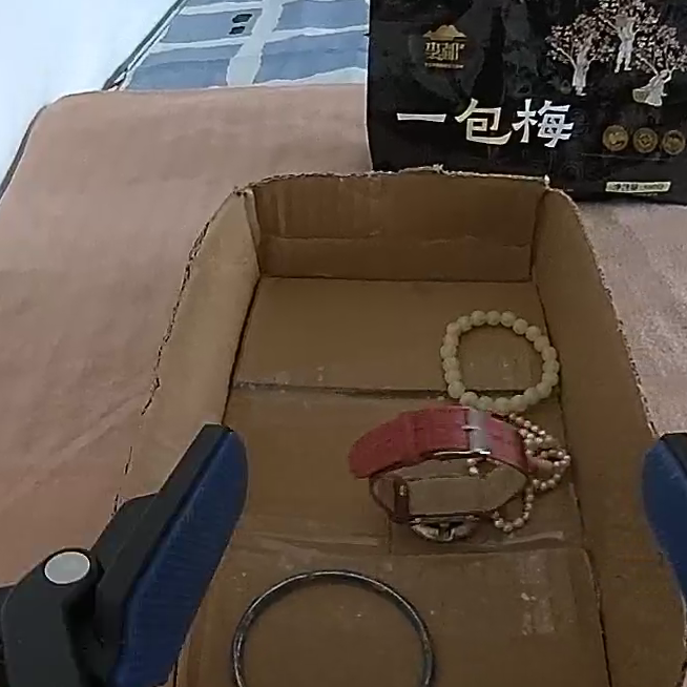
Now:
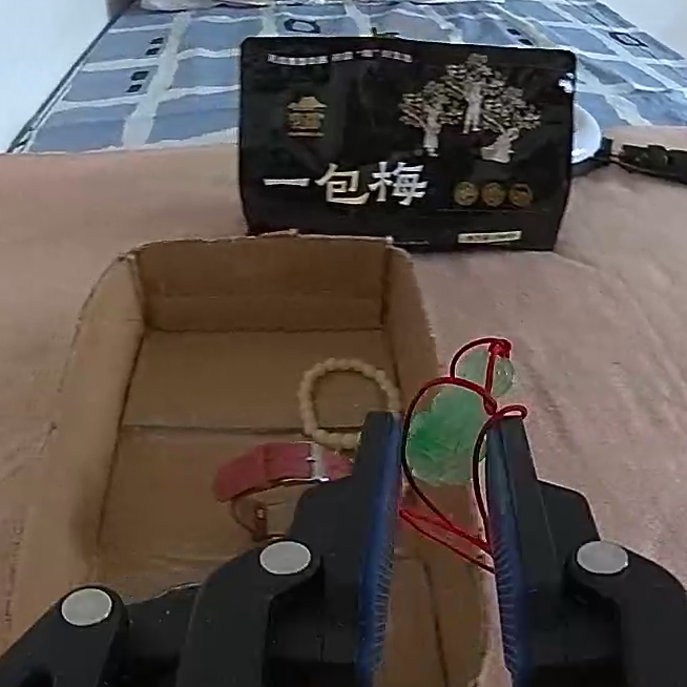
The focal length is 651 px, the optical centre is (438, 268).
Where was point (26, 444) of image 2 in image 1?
[120, 403]
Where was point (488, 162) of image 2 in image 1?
[640, 105]
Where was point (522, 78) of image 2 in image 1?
[676, 16]
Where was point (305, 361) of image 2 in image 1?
[447, 314]
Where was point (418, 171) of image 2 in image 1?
[565, 111]
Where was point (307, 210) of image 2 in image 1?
[442, 150]
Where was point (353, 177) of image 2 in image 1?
[495, 114]
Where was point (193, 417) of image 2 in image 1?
[319, 375]
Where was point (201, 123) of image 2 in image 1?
[312, 63]
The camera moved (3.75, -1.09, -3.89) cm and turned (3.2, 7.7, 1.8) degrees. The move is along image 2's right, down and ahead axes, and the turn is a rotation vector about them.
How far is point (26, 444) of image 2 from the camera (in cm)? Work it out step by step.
Match in image 1: (120, 403)
Lens distortion: too large to triangulate
Depth by eye ≈ 29.3 cm
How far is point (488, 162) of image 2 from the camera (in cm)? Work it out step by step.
Match in image 1: (640, 105)
Lens distortion: too large to triangulate
Depth by eye ≈ 45.6 cm
